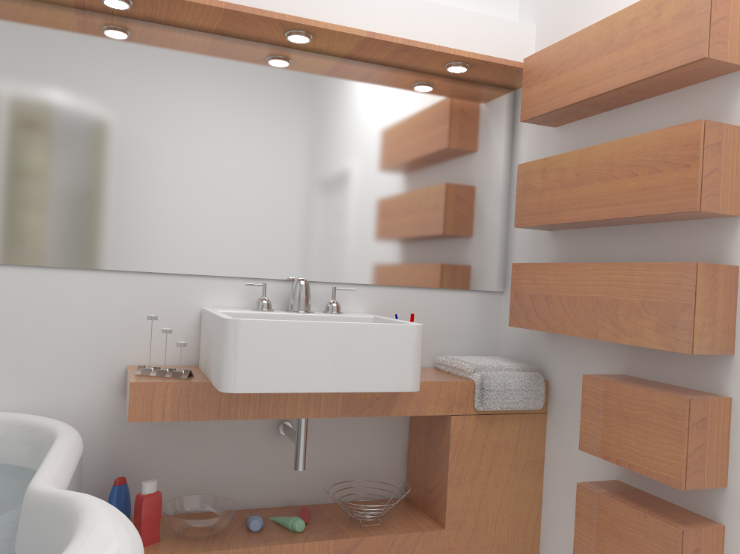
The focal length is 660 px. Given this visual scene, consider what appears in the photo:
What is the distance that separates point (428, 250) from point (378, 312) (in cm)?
33

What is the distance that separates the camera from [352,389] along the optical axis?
2074mm

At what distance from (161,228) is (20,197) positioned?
46 centimetres

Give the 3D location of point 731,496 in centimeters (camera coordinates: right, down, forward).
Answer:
(98, 60, 180)

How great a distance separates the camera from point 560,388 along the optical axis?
250cm

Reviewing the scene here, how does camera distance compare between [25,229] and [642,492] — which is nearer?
[642,492]

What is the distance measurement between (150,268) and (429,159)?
3.90 ft

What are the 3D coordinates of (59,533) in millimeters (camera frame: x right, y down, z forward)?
(-568, 469, 1217)

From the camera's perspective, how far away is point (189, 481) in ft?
7.98

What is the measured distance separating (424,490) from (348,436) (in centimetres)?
36

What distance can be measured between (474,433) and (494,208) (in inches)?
38.6

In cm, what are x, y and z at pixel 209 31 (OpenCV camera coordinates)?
(-58, -89, 240)

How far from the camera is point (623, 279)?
6.55 feet

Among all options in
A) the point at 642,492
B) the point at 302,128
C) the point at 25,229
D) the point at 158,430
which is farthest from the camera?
the point at 302,128

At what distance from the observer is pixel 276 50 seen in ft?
8.25

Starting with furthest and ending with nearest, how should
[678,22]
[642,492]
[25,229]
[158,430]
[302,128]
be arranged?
[302,128], [158,430], [25,229], [642,492], [678,22]

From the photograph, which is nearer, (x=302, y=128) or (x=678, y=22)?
(x=678, y=22)

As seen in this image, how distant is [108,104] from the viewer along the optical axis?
2.30m

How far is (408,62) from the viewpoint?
2.61 meters

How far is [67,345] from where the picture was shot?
2.28m

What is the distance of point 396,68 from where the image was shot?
8.84ft

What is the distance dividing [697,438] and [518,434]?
32.6 inches

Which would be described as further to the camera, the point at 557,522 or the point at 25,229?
the point at 557,522
